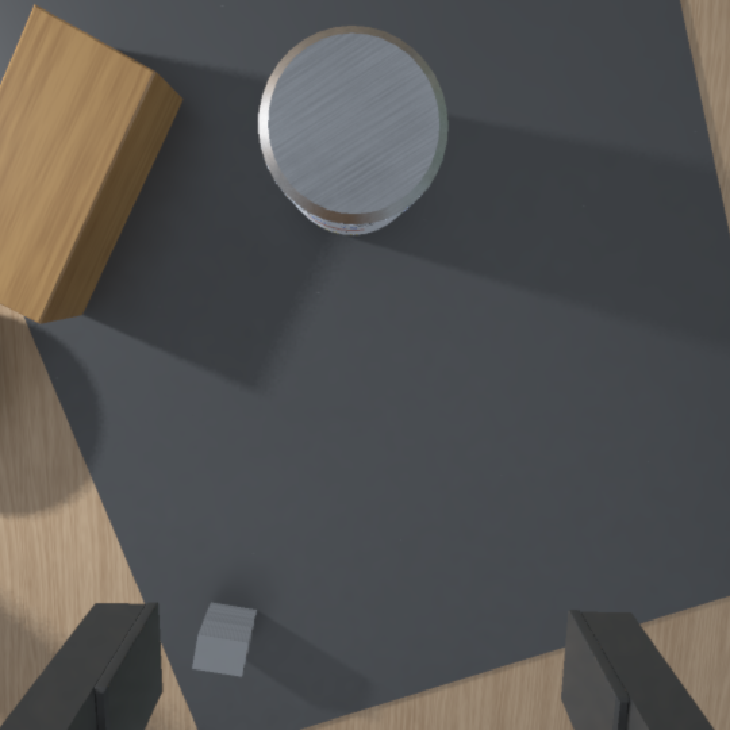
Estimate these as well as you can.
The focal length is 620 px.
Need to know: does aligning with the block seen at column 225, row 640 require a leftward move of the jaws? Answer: yes
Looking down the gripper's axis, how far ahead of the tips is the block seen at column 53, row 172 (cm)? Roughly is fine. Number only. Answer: 21
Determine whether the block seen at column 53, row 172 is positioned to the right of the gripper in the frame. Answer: no
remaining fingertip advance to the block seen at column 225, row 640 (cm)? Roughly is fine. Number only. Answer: 22
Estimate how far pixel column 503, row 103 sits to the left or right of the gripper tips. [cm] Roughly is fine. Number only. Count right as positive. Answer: 8
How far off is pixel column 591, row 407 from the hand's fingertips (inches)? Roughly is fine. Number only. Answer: 12
